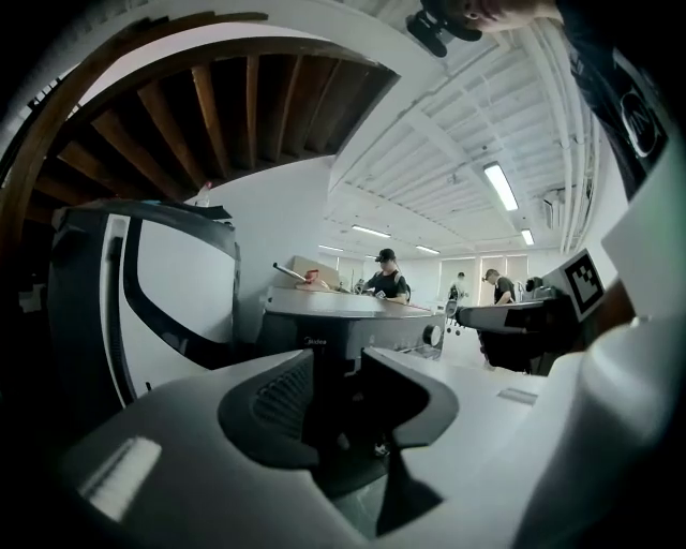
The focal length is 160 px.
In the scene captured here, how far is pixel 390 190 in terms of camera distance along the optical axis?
284.7 centimetres

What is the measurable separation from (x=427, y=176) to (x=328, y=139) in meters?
1.63

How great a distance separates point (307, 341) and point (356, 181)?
3008mm

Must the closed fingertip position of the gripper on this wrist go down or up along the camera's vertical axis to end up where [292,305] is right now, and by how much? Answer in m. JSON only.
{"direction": "down", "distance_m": 0.034}

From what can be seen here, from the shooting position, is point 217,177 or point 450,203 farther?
point 450,203

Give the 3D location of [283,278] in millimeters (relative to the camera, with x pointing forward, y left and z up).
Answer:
(1739, 634, -96)

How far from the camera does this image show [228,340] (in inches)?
17.43

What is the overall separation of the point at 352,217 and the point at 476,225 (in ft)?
11.06

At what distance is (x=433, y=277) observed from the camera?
6.06 meters

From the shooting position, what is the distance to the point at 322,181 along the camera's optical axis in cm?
192.2

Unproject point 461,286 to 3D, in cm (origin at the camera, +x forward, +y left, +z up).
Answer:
(520.0, -450.4, -64.5)

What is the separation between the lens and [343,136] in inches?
63.08

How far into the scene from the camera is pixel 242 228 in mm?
1502

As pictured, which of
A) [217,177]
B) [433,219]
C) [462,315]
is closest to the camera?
[462,315]

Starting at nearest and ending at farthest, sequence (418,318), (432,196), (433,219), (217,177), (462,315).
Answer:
(462,315)
(418,318)
(217,177)
(432,196)
(433,219)

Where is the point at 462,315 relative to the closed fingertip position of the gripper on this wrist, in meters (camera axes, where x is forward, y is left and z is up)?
(0.056, -0.141, -0.003)

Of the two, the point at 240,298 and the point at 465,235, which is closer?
the point at 240,298

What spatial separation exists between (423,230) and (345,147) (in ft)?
12.06

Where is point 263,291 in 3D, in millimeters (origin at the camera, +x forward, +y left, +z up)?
(1628, 829, -231)

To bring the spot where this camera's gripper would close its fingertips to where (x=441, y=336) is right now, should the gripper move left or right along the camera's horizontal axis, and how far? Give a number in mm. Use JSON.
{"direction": "right", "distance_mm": 339}

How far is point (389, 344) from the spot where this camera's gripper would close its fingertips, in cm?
32.6

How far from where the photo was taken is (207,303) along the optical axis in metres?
0.37

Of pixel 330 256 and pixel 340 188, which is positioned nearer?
pixel 340 188

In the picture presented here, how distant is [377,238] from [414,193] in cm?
268.0

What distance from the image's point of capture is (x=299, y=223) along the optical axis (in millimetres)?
1809

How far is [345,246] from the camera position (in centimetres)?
585.2

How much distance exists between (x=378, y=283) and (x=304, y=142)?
1.83m
